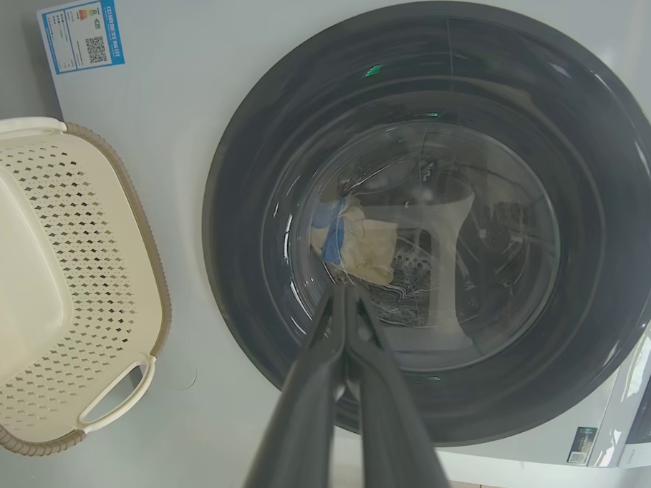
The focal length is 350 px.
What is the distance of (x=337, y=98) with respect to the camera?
29.0 centimetres

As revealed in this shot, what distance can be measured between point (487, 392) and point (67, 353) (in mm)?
470

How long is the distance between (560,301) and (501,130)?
184 mm

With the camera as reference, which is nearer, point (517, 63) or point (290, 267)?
point (517, 63)

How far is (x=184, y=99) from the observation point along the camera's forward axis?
31.7 centimetres

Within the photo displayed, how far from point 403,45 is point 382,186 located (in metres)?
0.122

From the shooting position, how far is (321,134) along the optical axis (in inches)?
12.28

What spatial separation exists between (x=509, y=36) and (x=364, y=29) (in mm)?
106

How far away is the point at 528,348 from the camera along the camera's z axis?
0.358m

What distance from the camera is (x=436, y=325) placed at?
0.386 m

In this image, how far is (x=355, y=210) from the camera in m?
0.345

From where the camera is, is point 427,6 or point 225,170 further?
point 225,170

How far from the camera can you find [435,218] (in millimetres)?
335

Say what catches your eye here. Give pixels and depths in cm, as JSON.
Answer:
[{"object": "washing machine door", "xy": [596, 218], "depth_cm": 29.0}, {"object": "blue label sticker", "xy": [83, 36], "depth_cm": 31.7}, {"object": "basket", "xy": [94, 218], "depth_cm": 37.1}, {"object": "clothes", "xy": [361, 245], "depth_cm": 36.9}]

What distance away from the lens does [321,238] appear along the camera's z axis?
37.3cm

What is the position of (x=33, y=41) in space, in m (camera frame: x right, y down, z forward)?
(-0.292, -0.202, 0.336)

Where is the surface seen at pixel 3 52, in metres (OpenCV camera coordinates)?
(-0.320, -0.190, 0.333)
